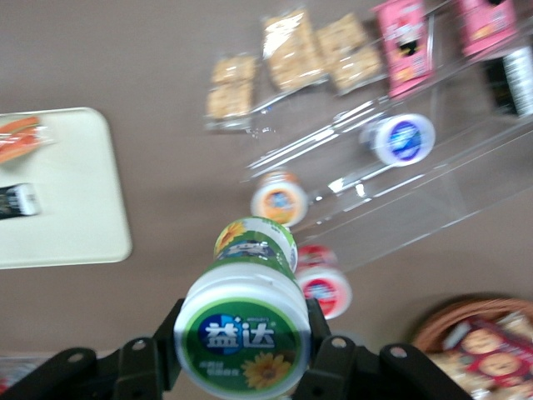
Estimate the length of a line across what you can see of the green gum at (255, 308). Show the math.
Real span ≈ 4.8 cm
Edges: (181, 308), (307, 308)
Apparent span = 307 - 181 = 126 px
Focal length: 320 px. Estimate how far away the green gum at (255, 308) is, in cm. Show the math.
Distance = focal length × real span / apparent span = 320 × 4.8 / 126 = 12.2 cm
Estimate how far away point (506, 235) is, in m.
0.546
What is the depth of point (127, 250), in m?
0.567
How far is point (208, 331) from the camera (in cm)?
11.9
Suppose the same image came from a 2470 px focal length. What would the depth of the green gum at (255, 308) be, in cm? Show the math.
Distance = focal length × real span / apparent span = 2470 × 4.8 / 126 = 94.1 cm
